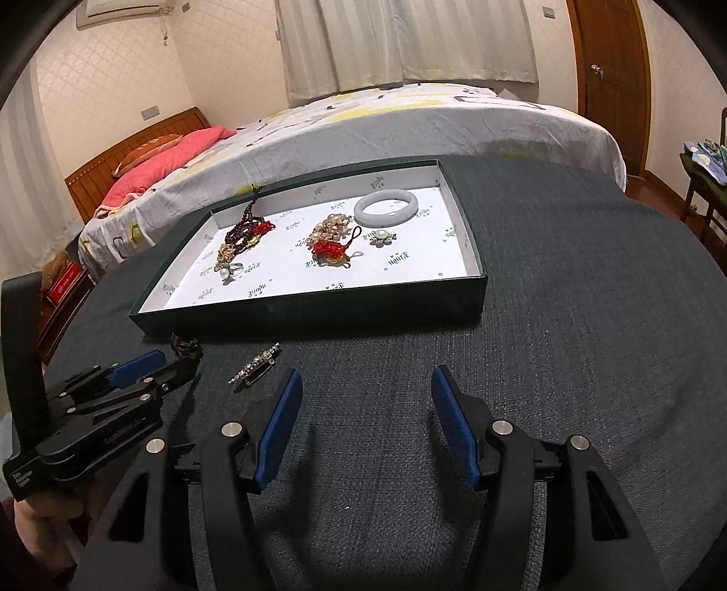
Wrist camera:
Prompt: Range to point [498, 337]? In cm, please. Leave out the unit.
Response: 15.7

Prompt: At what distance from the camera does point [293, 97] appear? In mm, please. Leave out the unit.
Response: 1482

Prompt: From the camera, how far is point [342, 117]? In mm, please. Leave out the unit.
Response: 489

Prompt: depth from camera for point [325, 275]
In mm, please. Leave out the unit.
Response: 231

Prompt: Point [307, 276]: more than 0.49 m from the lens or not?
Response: nope

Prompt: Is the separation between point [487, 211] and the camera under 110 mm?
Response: nope

